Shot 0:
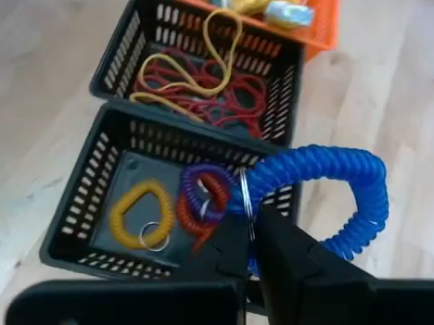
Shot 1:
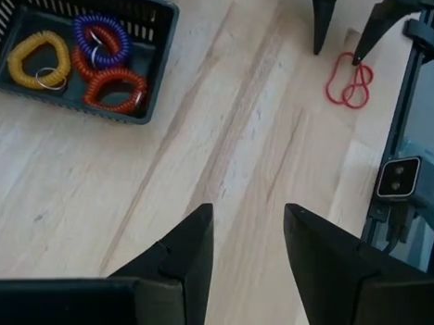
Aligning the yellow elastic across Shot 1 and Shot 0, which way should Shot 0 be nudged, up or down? Up
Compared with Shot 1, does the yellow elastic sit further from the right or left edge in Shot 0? Left
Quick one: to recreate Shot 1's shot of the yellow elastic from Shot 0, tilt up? No
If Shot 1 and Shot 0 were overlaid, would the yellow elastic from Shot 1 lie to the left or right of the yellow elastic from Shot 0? Left
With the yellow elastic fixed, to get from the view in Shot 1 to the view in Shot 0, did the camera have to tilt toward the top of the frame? Yes
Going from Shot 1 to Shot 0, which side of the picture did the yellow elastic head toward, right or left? Right
